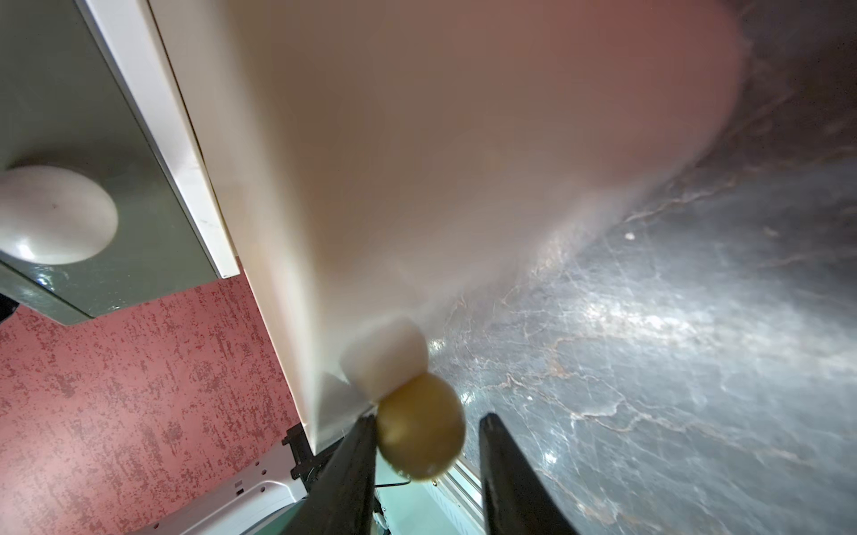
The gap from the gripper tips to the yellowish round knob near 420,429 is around 11 mm.
